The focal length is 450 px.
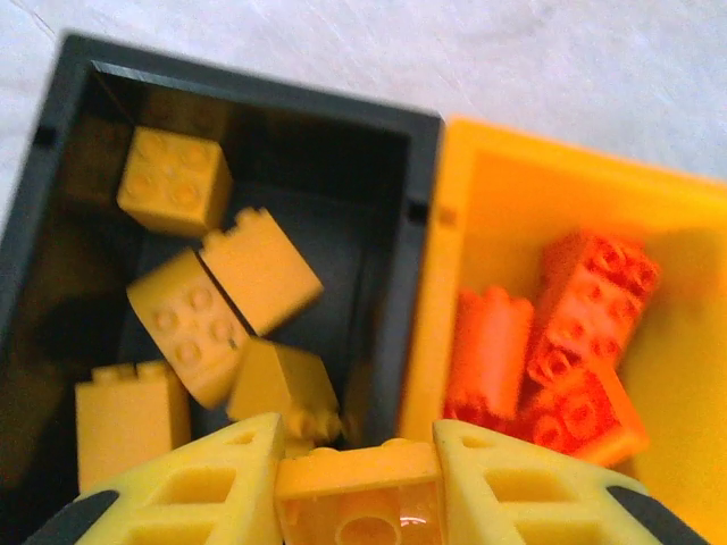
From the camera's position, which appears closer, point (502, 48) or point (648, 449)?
point (648, 449)

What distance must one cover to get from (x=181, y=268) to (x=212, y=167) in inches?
1.75

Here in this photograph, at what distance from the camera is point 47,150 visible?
0.417ft

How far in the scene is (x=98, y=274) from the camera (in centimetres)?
16.3

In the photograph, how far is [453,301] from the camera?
135 mm

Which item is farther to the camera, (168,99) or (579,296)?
(579,296)

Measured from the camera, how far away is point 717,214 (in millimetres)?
158

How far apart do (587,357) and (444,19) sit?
18.8 centimetres

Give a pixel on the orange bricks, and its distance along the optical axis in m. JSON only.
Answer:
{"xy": [569, 330], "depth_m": 0.174}

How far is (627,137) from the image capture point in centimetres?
24.4

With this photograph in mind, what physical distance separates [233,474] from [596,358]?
0.152 metres

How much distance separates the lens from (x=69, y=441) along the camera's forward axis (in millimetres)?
164

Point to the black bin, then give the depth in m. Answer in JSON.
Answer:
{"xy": [420, 170], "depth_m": 0.141}

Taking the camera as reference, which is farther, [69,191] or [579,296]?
[579,296]

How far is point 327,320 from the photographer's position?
205 mm

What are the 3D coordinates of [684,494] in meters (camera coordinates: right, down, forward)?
(0.116, 0.078, 0.156)

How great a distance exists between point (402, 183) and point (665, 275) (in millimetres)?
123

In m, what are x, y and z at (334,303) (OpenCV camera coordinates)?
(-0.010, 0.014, 0.207)

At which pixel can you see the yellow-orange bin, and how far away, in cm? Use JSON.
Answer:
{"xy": [490, 182], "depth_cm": 16.3}

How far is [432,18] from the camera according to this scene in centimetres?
23.9
